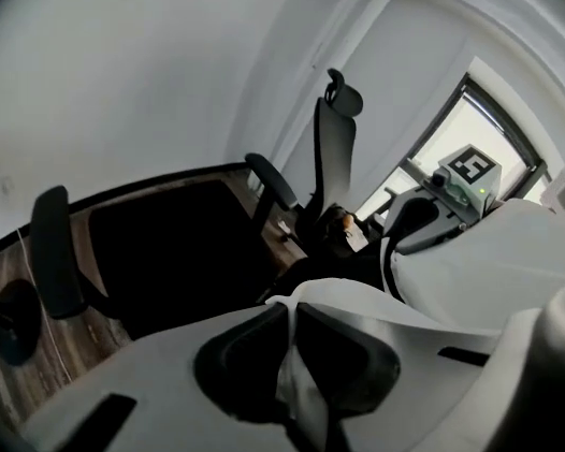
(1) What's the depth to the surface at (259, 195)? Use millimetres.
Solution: About 1533 mm
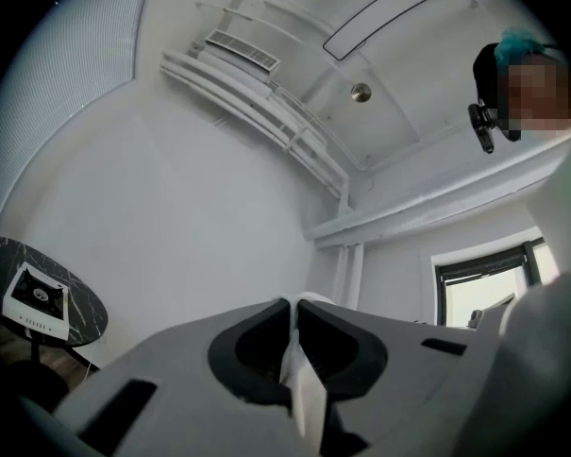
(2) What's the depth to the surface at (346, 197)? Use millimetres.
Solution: About 1491 mm
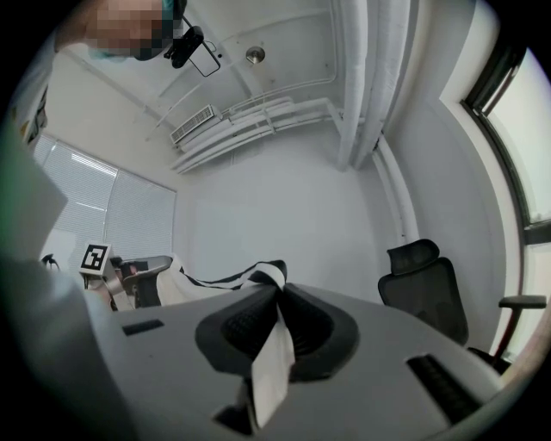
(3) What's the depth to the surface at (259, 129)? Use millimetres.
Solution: About 1659 mm
